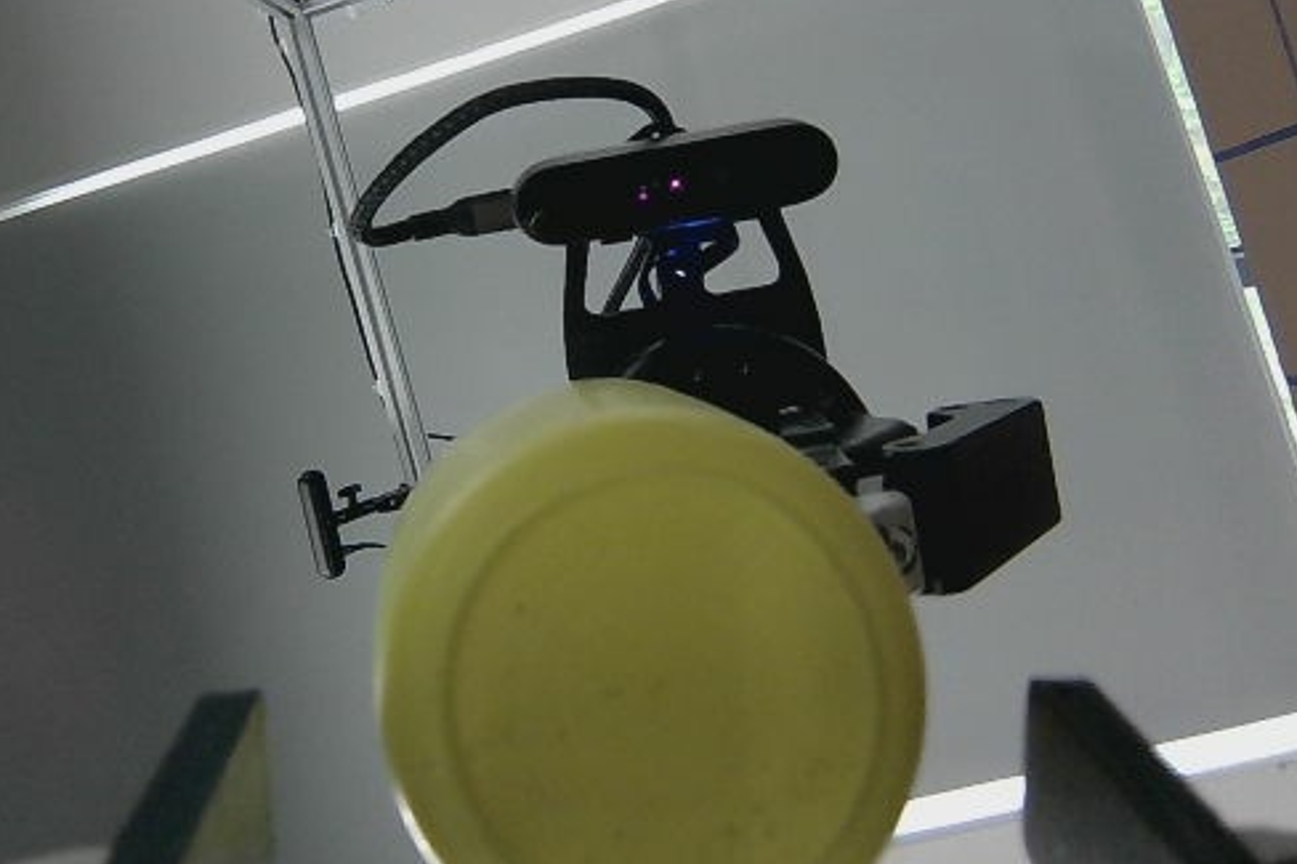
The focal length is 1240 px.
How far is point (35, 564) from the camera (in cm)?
279.3
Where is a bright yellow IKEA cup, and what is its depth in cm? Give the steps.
Position in the image: (652, 687)
Endpoints: (378, 643), (918, 643)
Span in the image = 918 − 378 = 540 px
Actual span ≈ 6.8 cm
Distance from the camera = focal length × actual span ÷ span in the image = 1240 × 6.8 ÷ 540 = 15.6 cm
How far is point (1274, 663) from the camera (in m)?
2.225
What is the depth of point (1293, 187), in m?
1.129
